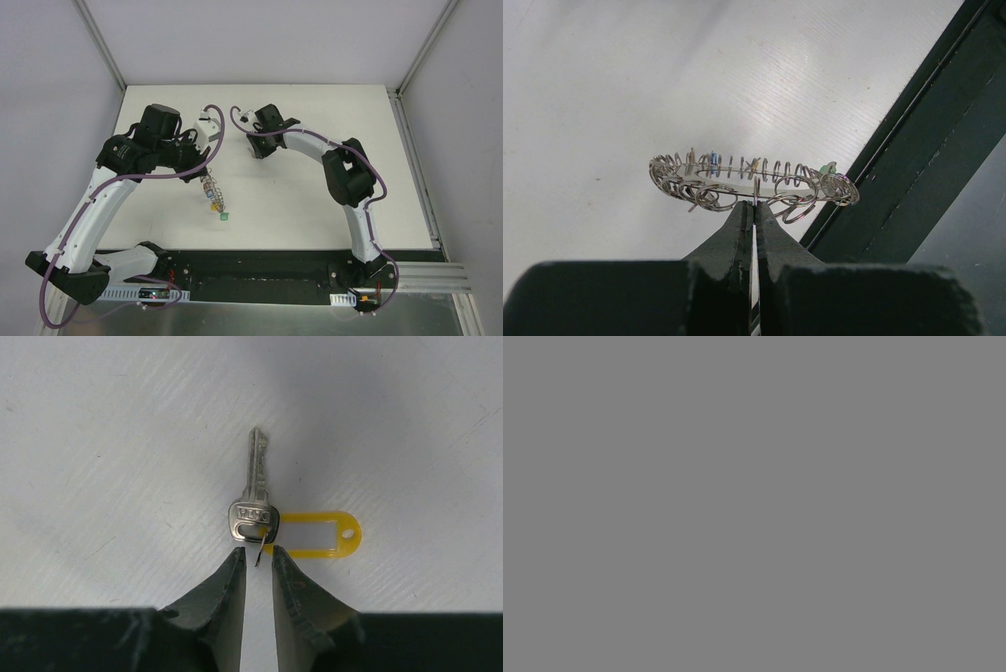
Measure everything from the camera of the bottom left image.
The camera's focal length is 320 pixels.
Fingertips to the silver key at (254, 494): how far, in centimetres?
3 cm
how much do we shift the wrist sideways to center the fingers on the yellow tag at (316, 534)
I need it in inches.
1 in to the right
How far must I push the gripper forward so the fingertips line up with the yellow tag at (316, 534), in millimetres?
10 mm
